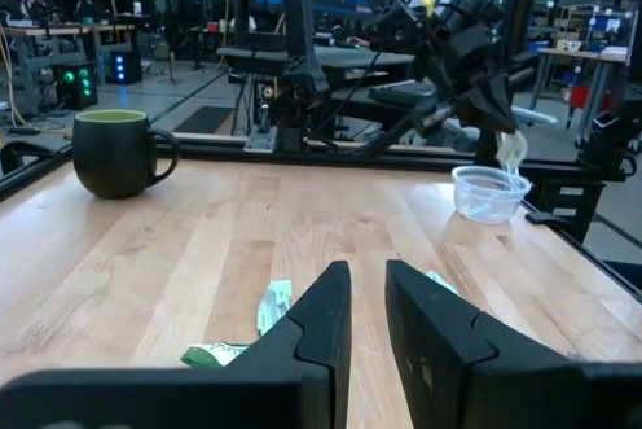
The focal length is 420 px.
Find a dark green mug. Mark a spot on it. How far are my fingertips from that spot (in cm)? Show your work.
Where the fingertips would meet: at (364, 273), depth ≈ 11.0 cm
Dark green mug: at (113, 136), depth ≈ 51.7 cm
Forward = object depth - fingertip depth = 51.7 - 11.0 = 40.7 cm
Right of the fingertips ≈ -27.4 cm
Down from the fingertips ≈ -9.7 cm
Distance = √(forward² + right² + down²) = √(40.7² + (-27.4)² + (-9.7)²) = 50.0 cm
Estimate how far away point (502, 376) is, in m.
0.050
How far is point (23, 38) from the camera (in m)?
3.421
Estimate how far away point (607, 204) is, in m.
2.712
